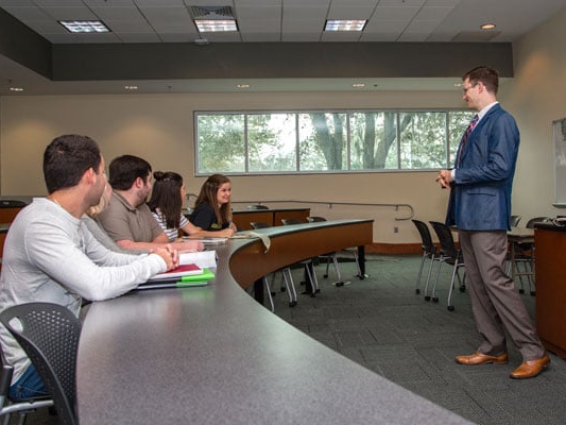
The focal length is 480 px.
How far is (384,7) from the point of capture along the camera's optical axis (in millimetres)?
6198

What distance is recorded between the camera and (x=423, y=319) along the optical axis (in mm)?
3875

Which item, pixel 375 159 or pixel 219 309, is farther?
pixel 375 159

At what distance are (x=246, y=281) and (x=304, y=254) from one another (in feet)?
5.06

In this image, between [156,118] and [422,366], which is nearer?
[422,366]

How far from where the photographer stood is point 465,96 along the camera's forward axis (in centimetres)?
271

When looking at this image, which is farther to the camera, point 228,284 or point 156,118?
point 156,118

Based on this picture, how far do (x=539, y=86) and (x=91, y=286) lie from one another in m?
7.21

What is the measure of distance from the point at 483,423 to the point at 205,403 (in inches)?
73.0

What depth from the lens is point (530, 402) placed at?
223 cm

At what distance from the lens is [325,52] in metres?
7.56

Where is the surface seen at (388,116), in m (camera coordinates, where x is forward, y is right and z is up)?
(8.98, 1.98, 1.81)

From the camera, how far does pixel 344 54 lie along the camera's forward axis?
24.8 feet

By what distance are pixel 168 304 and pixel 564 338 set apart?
2.43 m

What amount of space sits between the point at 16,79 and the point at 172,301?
771 cm

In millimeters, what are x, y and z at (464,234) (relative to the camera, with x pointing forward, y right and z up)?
(2745, 1059, -127)

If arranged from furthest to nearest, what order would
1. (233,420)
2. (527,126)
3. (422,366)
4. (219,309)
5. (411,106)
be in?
(411,106), (527,126), (422,366), (219,309), (233,420)

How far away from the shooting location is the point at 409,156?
8992mm

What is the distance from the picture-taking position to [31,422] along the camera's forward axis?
2287 mm

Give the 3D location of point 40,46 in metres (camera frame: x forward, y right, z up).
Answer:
(7.26, -3.48, 2.40)

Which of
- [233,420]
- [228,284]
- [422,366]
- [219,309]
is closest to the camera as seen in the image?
[233,420]

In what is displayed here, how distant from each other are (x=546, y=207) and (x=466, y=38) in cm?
287

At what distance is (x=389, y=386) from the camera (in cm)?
58
